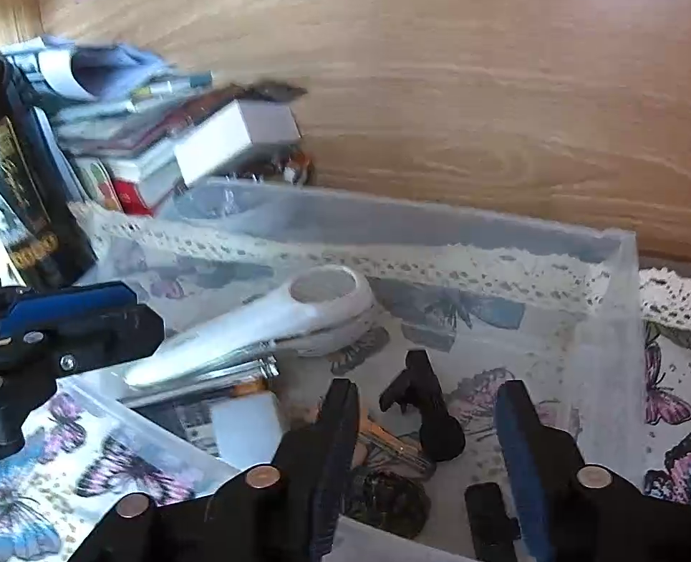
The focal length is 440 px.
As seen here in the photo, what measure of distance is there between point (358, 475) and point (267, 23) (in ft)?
1.036

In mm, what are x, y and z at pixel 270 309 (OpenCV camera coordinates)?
(-39, 14, 227)

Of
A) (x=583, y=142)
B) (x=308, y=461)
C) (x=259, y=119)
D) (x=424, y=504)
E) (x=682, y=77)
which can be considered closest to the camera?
(x=308, y=461)

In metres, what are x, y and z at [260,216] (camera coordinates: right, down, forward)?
(-0.058, -0.043, 0.291)

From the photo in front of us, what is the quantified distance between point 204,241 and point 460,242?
0.176 meters

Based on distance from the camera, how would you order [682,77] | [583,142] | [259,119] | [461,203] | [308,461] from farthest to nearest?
1. [461,203]
2. [259,119]
3. [583,142]
4. [682,77]
5. [308,461]

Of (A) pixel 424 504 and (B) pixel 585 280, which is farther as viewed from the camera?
(B) pixel 585 280

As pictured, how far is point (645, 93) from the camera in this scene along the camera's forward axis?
22.0cm

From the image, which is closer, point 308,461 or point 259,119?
point 308,461

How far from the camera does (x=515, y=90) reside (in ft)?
0.859

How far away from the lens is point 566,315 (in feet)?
0.767

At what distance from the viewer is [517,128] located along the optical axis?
0.277 meters

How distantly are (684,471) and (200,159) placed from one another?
1.161 feet

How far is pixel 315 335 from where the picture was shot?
0.224 metres

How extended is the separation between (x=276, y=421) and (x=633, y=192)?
0.913 ft

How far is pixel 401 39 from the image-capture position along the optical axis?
10.73 inches

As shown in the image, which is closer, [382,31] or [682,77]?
[682,77]

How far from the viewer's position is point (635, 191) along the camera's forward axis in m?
0.263

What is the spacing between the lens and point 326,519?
7.6cm

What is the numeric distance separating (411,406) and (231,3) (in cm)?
32.4

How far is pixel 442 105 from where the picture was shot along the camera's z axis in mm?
291

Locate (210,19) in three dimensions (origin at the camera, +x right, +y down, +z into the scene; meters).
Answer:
(-0.123, -0.216, 0.315)

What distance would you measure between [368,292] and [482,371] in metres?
0.072
